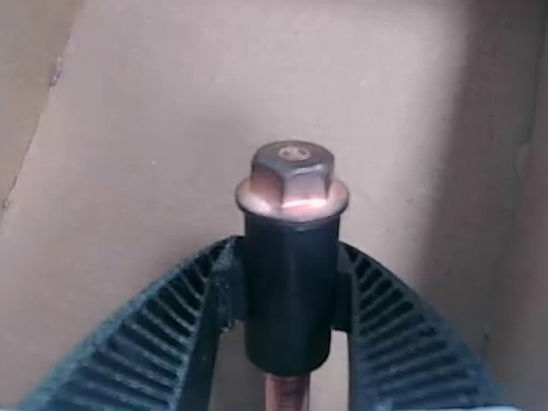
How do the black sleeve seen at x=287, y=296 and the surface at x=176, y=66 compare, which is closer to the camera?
The black sleeve seen at x=287, y=296
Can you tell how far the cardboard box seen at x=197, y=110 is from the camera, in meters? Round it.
0.17 meters
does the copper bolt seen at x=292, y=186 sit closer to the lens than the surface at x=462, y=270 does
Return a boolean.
True
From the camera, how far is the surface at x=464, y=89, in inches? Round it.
6 inches
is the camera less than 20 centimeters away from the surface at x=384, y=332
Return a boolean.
True
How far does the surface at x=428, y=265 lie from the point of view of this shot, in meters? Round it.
0.15 meters
